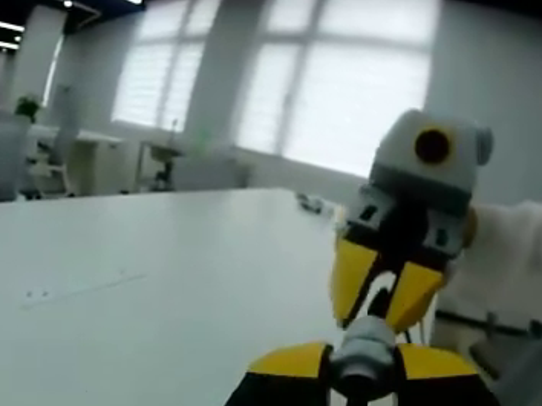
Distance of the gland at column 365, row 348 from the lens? 0.09 metres
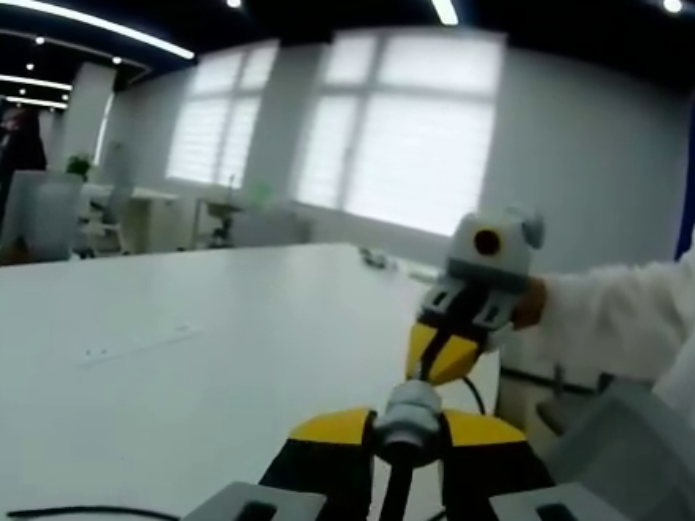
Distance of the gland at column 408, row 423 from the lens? 0.09 metres
